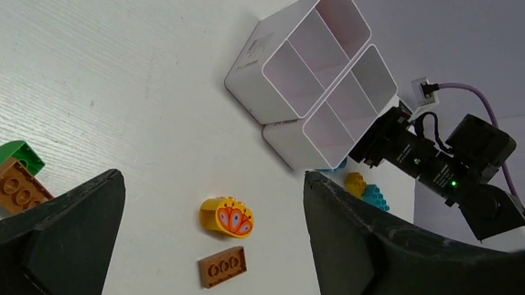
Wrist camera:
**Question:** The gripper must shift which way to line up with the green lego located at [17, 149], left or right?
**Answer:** left

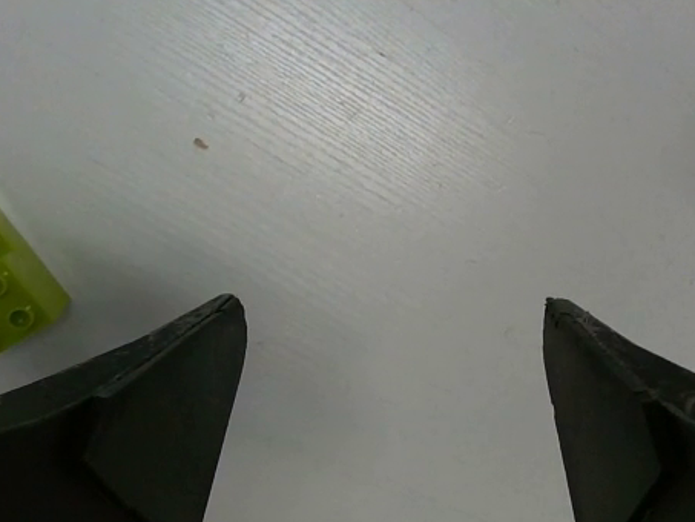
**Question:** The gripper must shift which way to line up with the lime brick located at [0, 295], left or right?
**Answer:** left

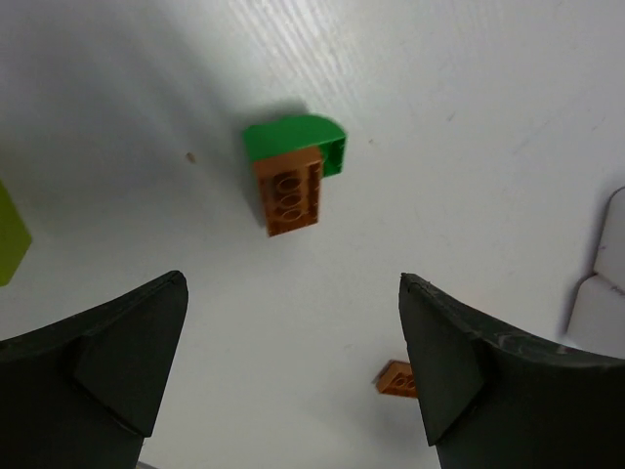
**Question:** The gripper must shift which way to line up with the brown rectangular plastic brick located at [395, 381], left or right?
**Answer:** right

